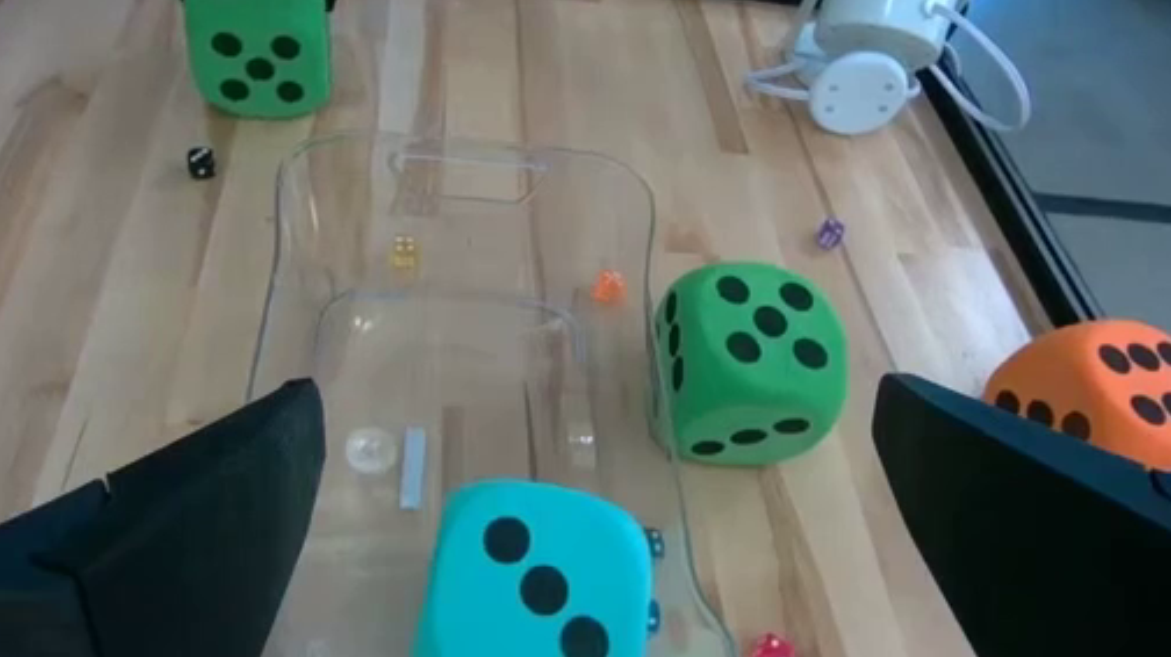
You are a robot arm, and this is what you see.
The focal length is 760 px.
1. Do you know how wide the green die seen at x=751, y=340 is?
Approximately 8.8 cm.
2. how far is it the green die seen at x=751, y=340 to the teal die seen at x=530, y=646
Approximately 17.0 cm.
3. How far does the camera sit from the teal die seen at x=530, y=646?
Approximately 25.0 cm.
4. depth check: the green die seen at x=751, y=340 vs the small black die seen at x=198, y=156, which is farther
The small black die.
